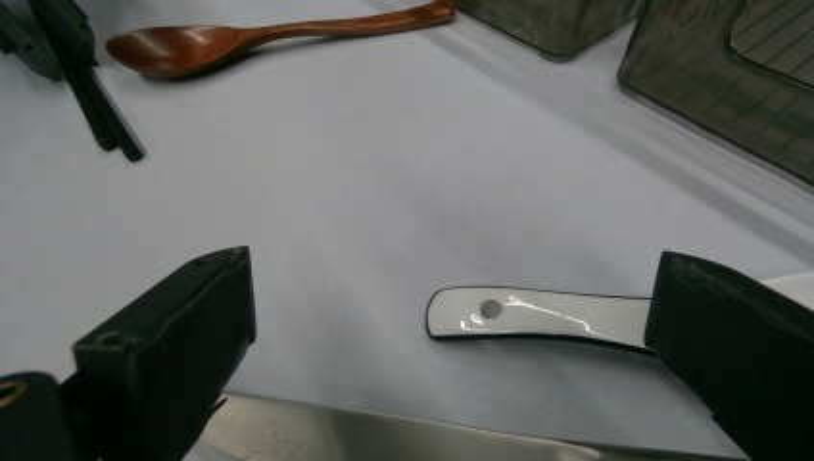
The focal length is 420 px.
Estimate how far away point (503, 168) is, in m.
0.165
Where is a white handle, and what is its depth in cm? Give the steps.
Pixel: (538, 317)
Edges: (536, 335), (539, 291)
Apparent size = √((539 - 536)² + (335 - 291)²) = 44 px
Physical size ≈ 1.2 cm
Depth = focal length · physical size / apparent size = 420 · 1.2 / 44 = 11.5 cm
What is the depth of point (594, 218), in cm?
14.7
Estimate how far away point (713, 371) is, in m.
0.069
